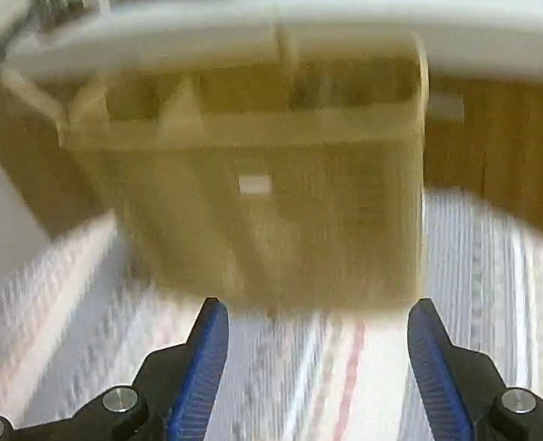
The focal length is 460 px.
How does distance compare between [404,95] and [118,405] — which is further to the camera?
[404,95]

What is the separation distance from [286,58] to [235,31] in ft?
0.617

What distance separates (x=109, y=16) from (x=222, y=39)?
182 mm

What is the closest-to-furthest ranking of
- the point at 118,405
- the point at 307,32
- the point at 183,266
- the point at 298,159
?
1. the point at 118,405
2. the point at 298,159
3. the point at 183,266
4. the point at 307,32

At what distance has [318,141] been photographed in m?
0.185

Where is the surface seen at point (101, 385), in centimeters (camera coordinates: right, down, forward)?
(-11.9, 11.3, 28.9)

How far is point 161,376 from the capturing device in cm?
8.9

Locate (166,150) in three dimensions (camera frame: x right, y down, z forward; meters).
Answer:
(-0.050, -0.033, 0.213)

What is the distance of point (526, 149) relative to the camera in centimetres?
39.9

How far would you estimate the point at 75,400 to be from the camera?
28.4 cm

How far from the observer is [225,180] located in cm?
21.9

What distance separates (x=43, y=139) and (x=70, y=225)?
0.218 m

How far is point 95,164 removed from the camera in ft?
0.798

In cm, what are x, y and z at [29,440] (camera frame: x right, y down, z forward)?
(-4.5, 4.0, 6.9)

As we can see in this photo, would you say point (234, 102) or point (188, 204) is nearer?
point (188, 204)

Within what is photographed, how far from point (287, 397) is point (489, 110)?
307 millimetres

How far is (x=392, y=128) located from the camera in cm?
17.4

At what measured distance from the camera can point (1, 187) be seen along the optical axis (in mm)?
770

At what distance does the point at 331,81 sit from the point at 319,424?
0.190 m

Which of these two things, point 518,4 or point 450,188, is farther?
point 450,188

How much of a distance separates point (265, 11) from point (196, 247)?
23.5 cm

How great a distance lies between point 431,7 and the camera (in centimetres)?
33.5

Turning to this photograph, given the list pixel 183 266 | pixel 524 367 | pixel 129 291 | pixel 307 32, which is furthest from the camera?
pixel 307 32
